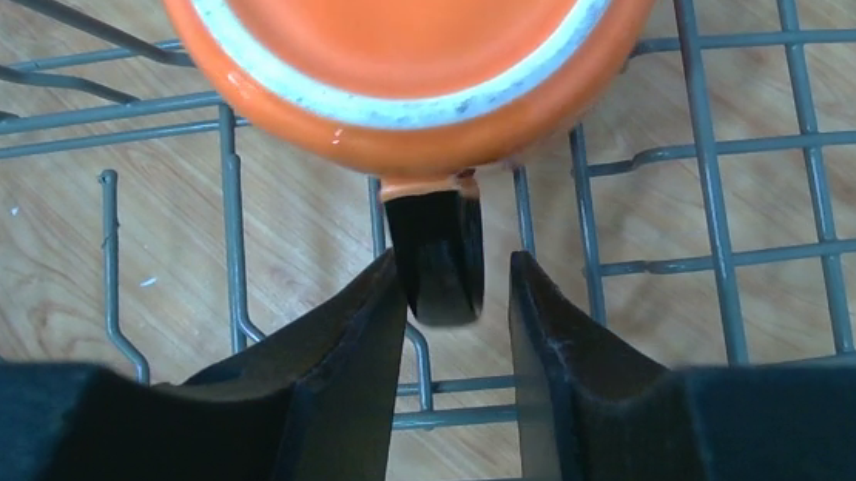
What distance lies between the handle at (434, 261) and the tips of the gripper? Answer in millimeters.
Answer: 42 mm
